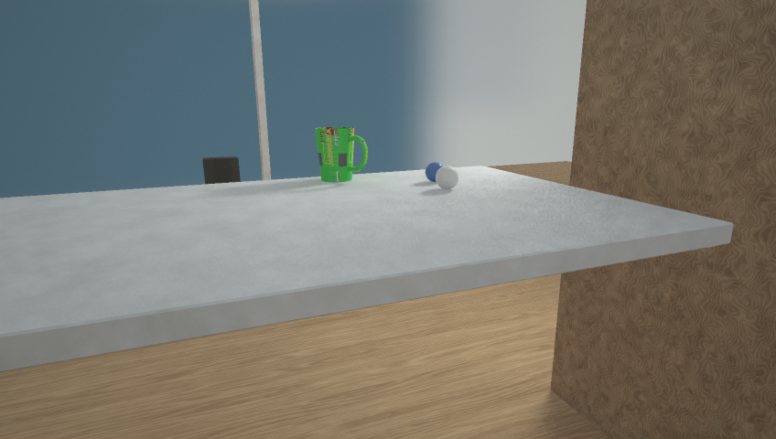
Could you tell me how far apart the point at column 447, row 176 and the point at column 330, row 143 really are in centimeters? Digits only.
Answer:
24.5
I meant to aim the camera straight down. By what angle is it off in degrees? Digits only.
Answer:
75
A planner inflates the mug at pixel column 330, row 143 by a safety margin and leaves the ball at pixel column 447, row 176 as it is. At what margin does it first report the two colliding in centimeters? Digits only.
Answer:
14.7
